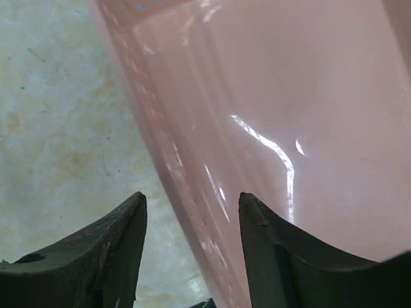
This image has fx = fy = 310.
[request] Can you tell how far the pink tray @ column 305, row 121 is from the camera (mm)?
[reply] Around 281 mm.
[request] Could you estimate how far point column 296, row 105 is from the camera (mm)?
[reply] Maybe 280 mm.
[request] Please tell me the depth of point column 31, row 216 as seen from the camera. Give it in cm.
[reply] It's roughly 34.5 cm from the lens.
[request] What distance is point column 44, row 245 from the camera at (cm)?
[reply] 34.8 cm from the camera.
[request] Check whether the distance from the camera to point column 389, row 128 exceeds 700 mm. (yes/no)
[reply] no
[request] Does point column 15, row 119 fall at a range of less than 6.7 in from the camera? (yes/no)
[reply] no
